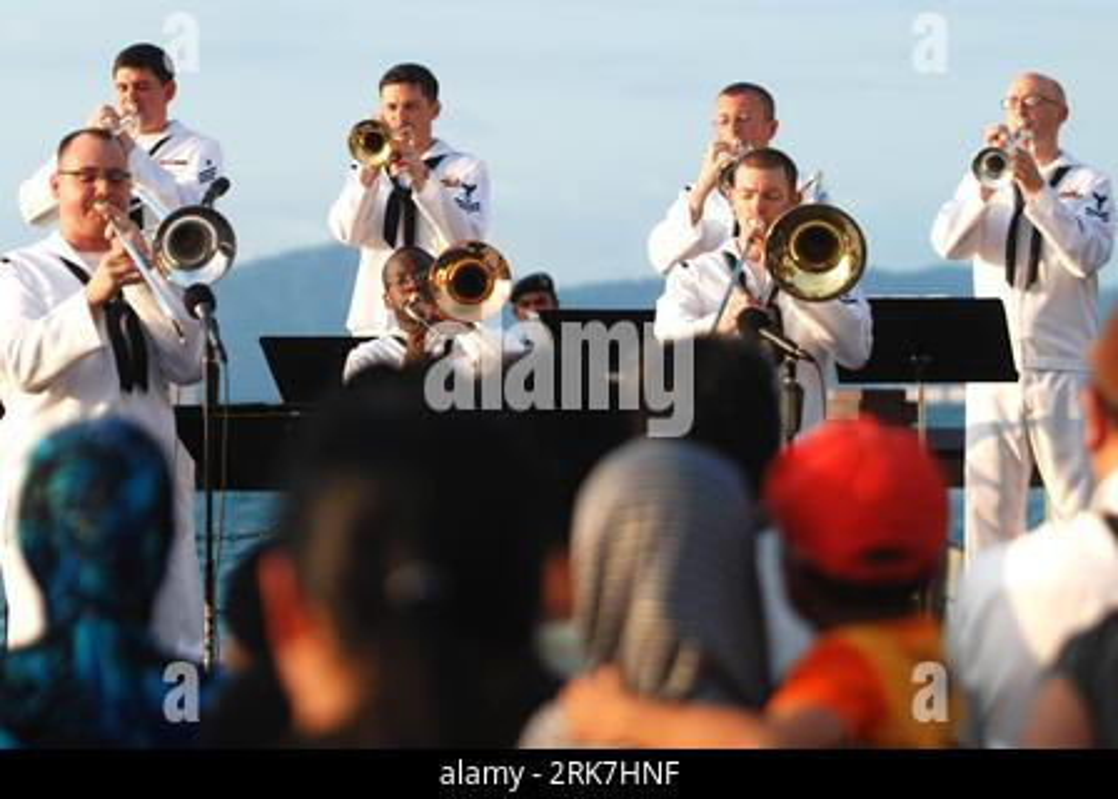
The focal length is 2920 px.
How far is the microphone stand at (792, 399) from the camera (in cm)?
1018.8
